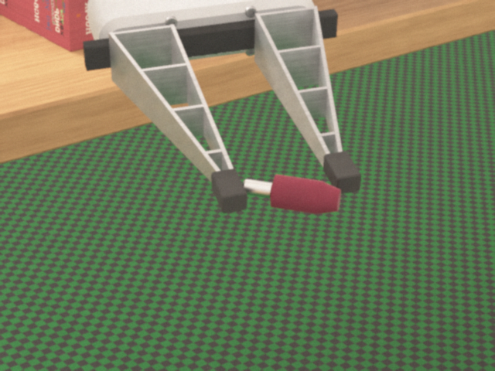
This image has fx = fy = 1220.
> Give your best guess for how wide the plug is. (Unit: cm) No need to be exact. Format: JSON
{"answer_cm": 1}
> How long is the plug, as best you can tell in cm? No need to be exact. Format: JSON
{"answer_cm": 3}
